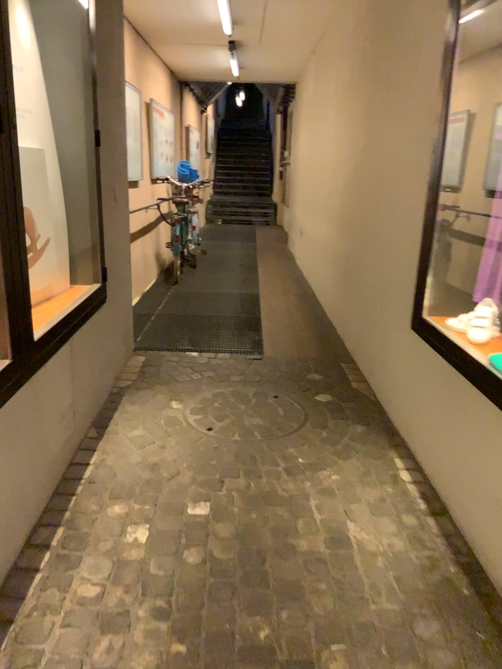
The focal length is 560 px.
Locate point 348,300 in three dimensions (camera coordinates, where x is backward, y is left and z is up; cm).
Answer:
(-423, -74, 20)

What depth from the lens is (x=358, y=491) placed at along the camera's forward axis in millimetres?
2297

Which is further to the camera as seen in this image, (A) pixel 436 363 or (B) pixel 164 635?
(A) pixel 436 363

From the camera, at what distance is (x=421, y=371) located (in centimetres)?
253

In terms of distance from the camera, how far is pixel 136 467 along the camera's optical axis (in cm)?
239

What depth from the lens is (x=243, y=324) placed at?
181 inches

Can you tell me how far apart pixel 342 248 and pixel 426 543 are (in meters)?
2.84

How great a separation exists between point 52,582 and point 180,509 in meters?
0.53

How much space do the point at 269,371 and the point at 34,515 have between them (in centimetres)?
192

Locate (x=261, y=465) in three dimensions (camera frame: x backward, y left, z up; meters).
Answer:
(-2.46, -0.05, -0.61)

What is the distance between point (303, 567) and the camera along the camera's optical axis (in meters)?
1.84

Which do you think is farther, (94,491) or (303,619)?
(94,491)

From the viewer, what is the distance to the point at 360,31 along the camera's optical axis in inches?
158

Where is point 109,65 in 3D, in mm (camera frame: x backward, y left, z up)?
(-2600, 653, 1221)

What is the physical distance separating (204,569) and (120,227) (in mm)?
1891

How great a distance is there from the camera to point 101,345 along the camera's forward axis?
2.89m

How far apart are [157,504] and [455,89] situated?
6.83 feet

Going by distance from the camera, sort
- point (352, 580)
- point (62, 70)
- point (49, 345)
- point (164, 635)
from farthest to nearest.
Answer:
point (62, 70)
point (49, 345)
point (352, 580)
point (164, 635)

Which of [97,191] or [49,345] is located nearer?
[49,345]

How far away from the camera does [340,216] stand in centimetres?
457

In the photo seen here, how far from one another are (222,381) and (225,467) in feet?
3.32

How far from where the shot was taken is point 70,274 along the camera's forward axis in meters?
2.78

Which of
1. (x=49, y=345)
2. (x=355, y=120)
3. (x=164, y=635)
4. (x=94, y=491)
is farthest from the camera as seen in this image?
(x=355, y=120)
